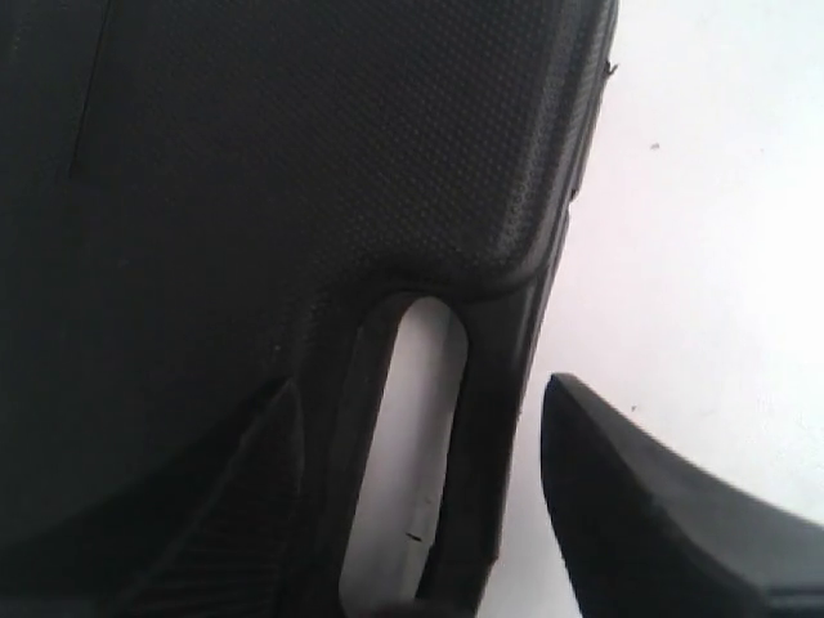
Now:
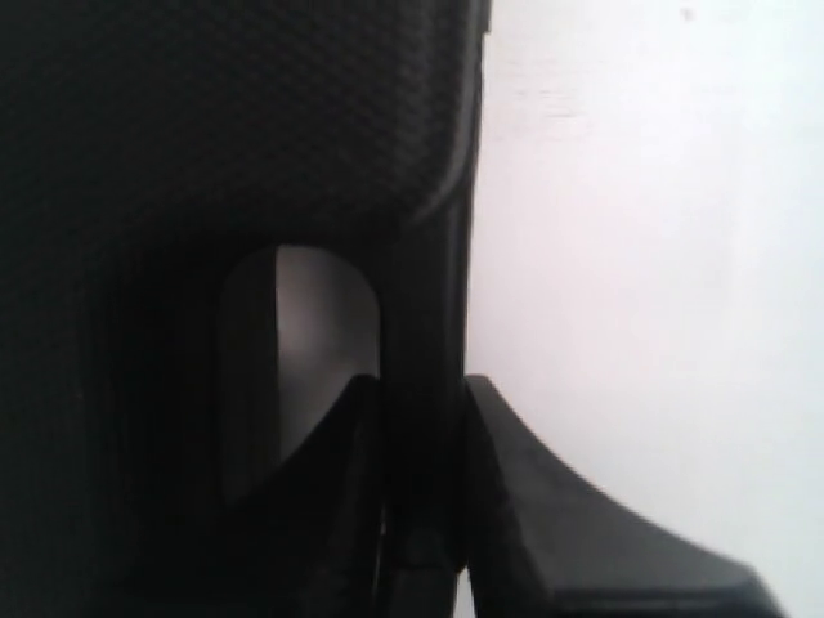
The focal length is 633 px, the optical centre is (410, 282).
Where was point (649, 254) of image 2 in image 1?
out of view
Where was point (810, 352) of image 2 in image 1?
out of view
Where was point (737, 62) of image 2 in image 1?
out of view
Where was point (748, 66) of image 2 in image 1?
out of view
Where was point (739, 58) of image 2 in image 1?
out of view
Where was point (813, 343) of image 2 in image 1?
out of view
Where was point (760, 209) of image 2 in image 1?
out of view
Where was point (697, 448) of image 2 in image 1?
out of view
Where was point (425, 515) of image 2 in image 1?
on the gripper
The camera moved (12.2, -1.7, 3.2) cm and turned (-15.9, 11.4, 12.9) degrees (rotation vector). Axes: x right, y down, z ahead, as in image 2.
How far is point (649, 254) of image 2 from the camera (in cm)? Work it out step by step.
In image 1: out of view, so can't triangulate
Depth ≈ 14.0 cm
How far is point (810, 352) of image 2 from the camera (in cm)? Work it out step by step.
In image 1: out of view, so can't triangulate
Depth ≈ 14.4 cm
